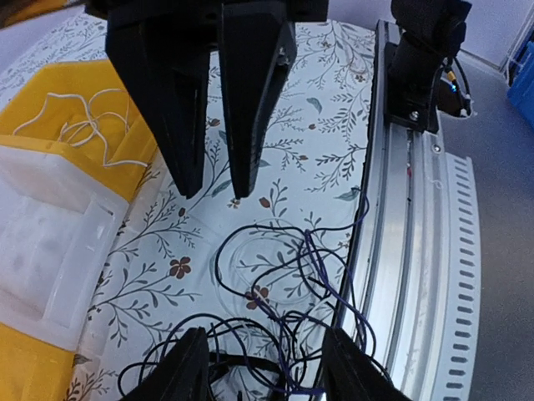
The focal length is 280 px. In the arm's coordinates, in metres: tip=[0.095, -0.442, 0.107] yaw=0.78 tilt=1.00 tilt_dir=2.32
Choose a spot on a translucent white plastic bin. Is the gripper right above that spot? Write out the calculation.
Translucent white plastic bin: pixel (60, 217)
Where the gripper would land: (258, 348)
Error right in the image ≈ -0.189 m
Error up in the image ≈ 0.094 m
Image right, in the arm's axes = (cos(yaw), sin(yaw)) = (cos(0.78), sin(0.78)) = (0.711, 0.703)
Image up, in the arm's axes = (-sin(yaw), cos(yaw)) = (-0.703, 0.711)
Move = error right × image right + error up × image up = -0.189 × (0.711, 0.703) + 0.094 × (-0.703, 0.711) = (-0.200, -0.066) m
New position = tip + move = (0.095, -0.442) + (-0.200, -0.066) = (-0.105, -0.508) m
Distance to move = √((-0.200)² + (-0.066)²) = 0.211 m
Lined up (within 0.02 m)? 0.211 ≥ 0.02, so no
